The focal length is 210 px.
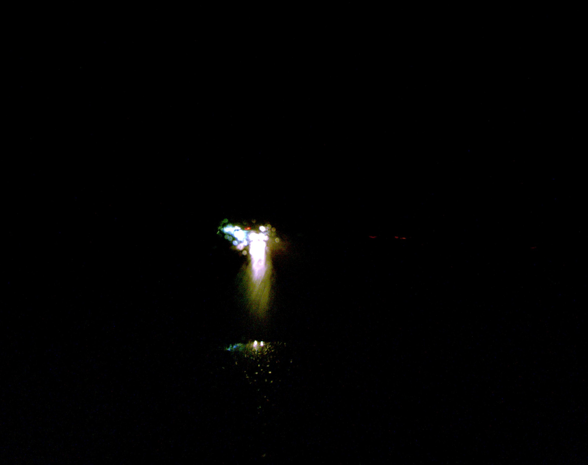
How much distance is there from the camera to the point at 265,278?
7668mm

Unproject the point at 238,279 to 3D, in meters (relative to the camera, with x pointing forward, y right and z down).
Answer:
(7.78, -2.12, 1.68)

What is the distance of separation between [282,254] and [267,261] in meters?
3.31

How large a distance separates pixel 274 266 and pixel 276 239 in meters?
25.0

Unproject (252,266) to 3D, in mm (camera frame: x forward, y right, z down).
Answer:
(10611, -2185, 1605)

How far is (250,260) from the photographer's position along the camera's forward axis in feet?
42.0

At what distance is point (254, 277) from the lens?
8020mm

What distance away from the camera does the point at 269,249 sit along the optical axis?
1951 centimetres

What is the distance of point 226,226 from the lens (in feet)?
104

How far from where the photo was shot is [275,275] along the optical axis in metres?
8.18

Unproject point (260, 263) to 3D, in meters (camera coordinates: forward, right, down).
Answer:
(11.34, -1.92, 1.58)

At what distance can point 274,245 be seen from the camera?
23.4 metres

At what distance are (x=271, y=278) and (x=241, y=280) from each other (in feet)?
3.63

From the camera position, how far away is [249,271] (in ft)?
30.2

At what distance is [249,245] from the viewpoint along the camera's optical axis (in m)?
25.1

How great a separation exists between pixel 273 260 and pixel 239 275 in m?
3.89
